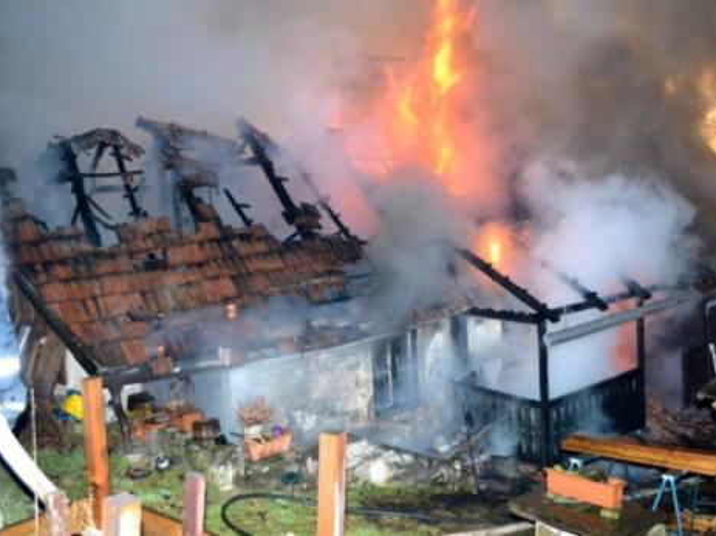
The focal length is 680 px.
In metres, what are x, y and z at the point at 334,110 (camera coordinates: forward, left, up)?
(19.73, 0.66, 4.54)

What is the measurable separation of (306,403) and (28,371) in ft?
13.5

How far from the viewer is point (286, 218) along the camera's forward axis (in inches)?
501

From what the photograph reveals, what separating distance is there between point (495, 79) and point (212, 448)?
658 inches

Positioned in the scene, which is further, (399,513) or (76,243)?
(76,243)

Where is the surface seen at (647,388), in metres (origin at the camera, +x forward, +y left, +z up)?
(16.49, -7.15, -2.99)

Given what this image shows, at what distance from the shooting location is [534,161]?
17.7 m

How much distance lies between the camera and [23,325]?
1039 centimetres

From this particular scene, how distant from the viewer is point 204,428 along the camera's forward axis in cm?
901

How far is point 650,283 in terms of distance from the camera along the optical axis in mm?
15035

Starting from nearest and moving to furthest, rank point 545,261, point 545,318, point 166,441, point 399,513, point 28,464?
point 28,464 → point 399,513 → point 166,441 → point 545,318 → point 545,261

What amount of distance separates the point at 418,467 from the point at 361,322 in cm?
269

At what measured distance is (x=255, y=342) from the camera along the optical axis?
33.6 feet

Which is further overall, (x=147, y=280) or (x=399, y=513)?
(x=147, y=280)

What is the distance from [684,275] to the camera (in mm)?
15346

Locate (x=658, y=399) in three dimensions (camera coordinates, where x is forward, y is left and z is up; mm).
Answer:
(15924, -7174, -3145)

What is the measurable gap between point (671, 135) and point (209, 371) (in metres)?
18.5

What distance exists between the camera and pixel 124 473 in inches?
343

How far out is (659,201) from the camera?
1664cm

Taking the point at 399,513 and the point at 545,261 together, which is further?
the point at 545,261

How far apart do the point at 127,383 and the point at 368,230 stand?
6718mm

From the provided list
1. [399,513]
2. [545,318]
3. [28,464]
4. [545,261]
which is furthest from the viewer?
[545,261]

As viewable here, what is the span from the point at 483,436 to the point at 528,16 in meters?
15.7
